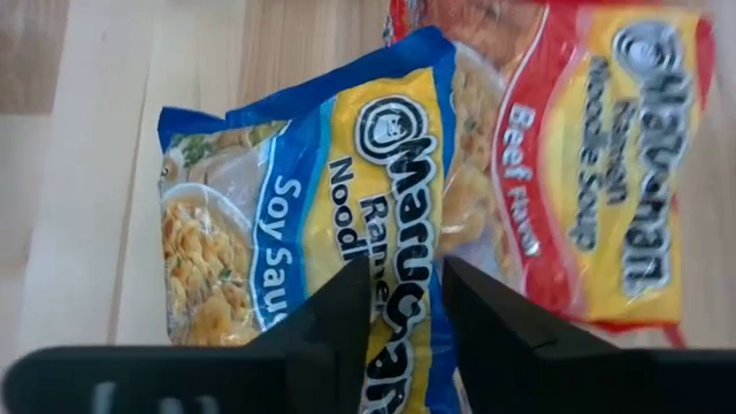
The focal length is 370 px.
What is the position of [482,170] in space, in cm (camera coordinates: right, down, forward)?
(3.8, -1.3, 12.7)

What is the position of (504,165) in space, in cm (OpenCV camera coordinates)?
(4.6, -1.5, 12.7)

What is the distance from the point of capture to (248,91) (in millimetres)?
169

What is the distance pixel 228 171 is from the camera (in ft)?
0.397

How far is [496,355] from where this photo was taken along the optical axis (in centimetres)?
6.8

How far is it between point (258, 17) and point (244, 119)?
7.7 centimetres

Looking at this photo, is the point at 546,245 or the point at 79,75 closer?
the point at 546,245

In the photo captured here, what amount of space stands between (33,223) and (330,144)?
14.9 centimetres

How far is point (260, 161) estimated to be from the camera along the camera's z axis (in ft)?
0.393

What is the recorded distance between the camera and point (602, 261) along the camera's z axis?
0.401 ft

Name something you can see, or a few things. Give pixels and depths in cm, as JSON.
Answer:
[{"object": "blue soy sauce packet", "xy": [311, 207], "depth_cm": 11.3}, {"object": "red beef packet", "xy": [598, 173], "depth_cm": 12.6}]

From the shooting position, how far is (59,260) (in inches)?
6.33

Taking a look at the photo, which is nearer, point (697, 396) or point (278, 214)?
point (697, 396)

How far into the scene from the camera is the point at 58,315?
6.19 inches

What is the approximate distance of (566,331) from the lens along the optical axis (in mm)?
63

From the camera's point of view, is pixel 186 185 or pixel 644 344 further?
pixel 644 344

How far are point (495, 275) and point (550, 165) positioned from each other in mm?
43

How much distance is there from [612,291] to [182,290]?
0.463 ft
